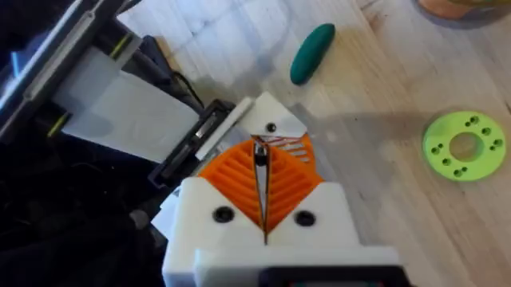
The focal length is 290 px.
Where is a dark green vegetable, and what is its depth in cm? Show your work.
Pixel: (310, 52)
Opposite edges: (294, 84), (327, 23)
Span in pixels = √((327 - 294)² + (84 - 23)²) = 69 px
Real span ≈ 8.9 cm
Distance = focal length × real span / span in pixels = 290 × 8.9 / 69 = 37.4 cm
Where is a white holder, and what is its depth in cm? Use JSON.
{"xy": [267, 119], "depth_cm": 25.8}
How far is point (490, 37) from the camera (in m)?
0.36
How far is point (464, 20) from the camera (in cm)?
36.9
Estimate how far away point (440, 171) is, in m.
0.37
